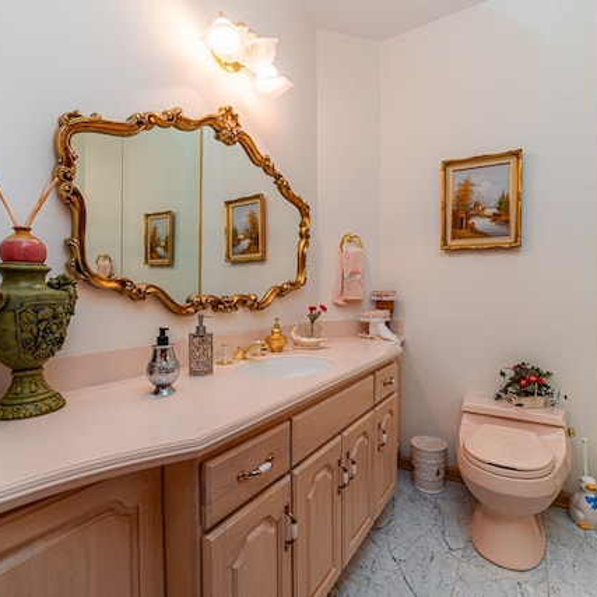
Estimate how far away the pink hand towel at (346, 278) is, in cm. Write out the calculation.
Opposite edges: (346, 245), (346, 304)
Physical size ≈ 35.7 cm
Size in the image = 304 − 245 = 59 px
Focal length ≈ 360 px
Depth = focal length × physical size / size in the image = 360 × 35.7 / 59 = 217.8 cm
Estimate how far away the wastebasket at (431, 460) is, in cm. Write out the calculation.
Opposite edges: (428, 435), (428, 493)
Physical size ≈ 32.8 cm
Size in the image = 493 − 435 = 58 px
Depth = focal length × physical size / size in the image = 360 × 32.8 / 58 = 203.6 cm
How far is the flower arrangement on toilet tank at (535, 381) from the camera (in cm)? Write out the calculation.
Opposite edges: (501, 381), (567, 396)
Physical size ≈ 34.8 cm
Size in the image = √((567 − 501)² + (396 − 381)²) = 68 px
Depth = focal length × physical size / size in the image = 360 × 34.8 / 68 = 184.2 cm
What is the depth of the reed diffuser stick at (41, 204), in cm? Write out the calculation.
Opposite edges: (55, 177), (25, 227)
Physical size ≈ 14.5 cm
Size in the image = √((55 − 25)² + (227 − 177)²) = 58 px
Depth = focal length × physical size / size in the image = 360 × 14.5 / 58 = 90.0 cm
